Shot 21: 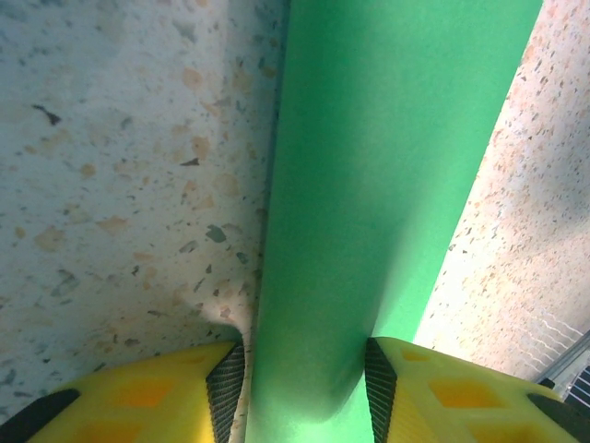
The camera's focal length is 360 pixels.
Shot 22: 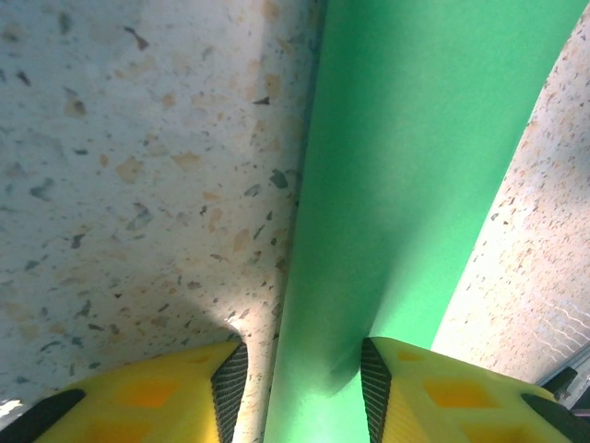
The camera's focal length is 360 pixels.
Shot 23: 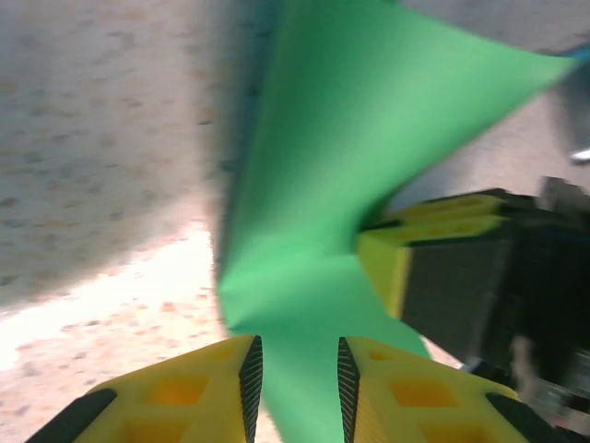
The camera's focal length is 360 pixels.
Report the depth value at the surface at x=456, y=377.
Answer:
67mm.
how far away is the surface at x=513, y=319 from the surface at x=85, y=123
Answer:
156mm.
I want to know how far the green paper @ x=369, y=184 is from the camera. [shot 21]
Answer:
71mm.
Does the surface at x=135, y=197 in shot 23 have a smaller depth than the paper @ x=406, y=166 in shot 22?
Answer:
No.
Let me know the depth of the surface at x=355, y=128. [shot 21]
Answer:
65mm.
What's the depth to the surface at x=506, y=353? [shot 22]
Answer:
237mm.
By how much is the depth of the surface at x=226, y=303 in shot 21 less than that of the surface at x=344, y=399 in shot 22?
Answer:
23mm.
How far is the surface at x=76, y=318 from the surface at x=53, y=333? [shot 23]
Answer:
7mm.
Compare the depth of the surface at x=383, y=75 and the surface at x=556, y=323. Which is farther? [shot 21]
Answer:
The surface at x=556, y=323.
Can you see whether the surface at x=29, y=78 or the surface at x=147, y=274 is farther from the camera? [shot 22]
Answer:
The surface at x=147, y=274.
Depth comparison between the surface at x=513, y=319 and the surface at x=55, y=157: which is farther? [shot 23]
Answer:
The surface at x=513, y=319.
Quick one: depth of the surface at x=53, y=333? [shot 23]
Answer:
102mm.
